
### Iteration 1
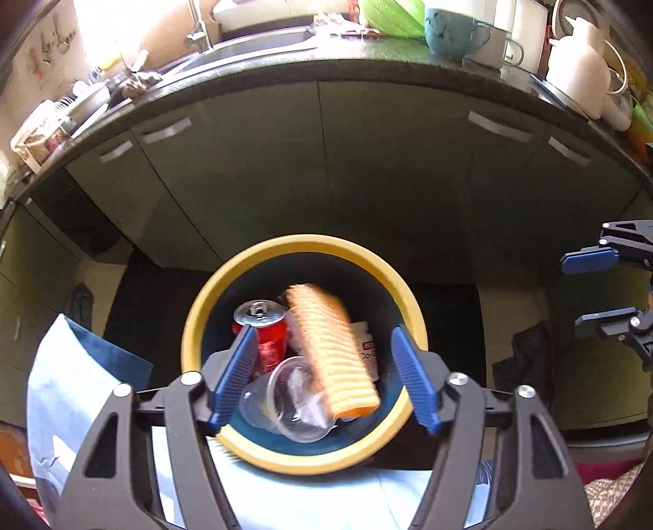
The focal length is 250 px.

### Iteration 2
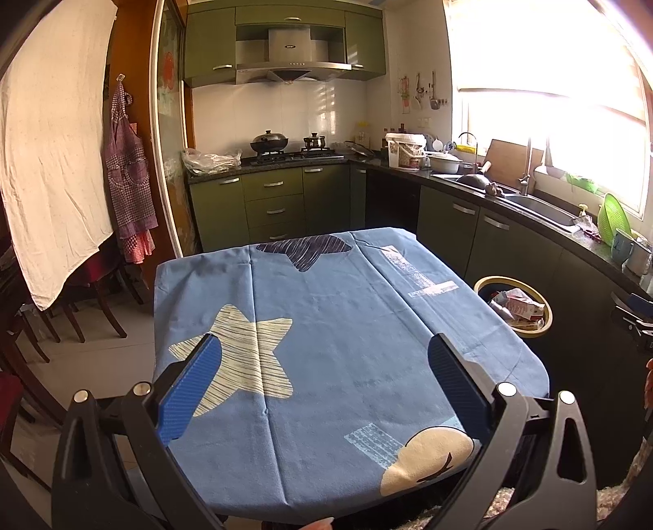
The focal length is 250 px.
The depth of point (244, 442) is 22.2 centimetres.
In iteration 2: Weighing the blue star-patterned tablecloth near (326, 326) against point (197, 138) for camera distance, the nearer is the blue star-patterned tablecloth near (326, 326).
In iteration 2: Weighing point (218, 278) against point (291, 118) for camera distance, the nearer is point (218, 278).
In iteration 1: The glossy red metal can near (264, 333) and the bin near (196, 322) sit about 7.1 centimetres from each other.
